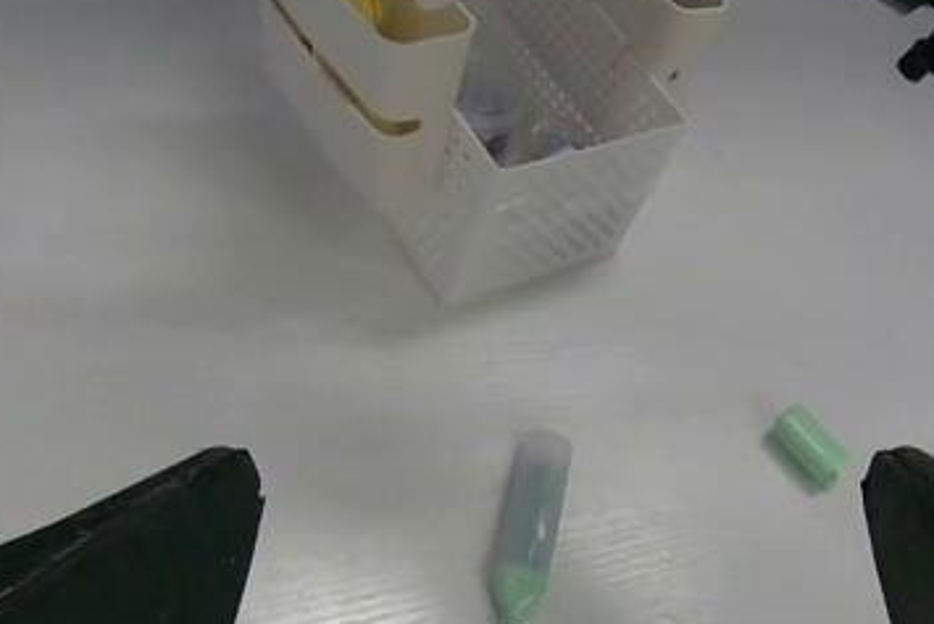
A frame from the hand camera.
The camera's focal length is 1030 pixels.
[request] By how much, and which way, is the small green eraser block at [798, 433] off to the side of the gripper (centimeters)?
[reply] right 11.0 cm
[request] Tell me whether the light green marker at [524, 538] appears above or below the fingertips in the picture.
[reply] below
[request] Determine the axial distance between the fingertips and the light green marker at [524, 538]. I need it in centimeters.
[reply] 14.2 cm
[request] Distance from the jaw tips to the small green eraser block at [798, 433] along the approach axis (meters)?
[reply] 0.224 m
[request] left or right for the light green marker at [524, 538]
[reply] left
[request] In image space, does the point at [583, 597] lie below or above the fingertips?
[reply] below
